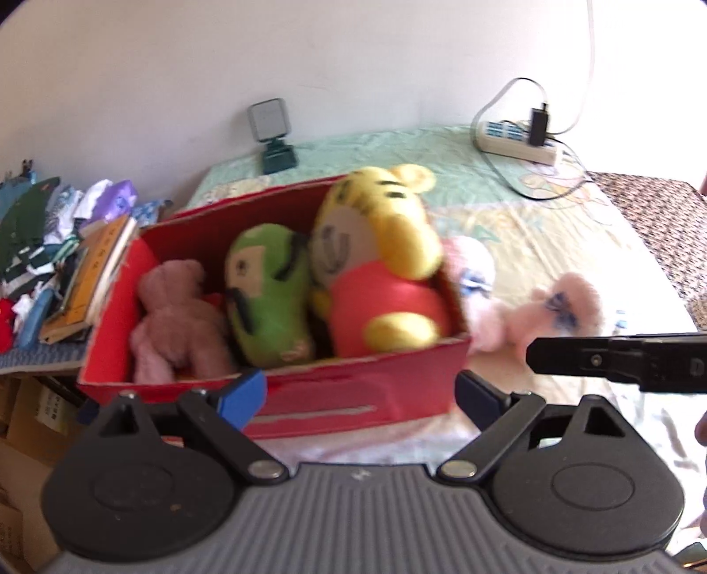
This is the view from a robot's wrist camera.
1. What's the distance to the surface at (535, 130) from the camera position? Answer in a sentence.
The estimated depth of the surface at (535, 130) from the camera is 48.4 cm.
2. Find the red box. Give the pixel, then the depth in centimeters.
(353, 398), 21.7 cm
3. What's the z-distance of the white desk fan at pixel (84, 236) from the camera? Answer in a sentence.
I can't find the white desk fan in this picture.
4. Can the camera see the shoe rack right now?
no
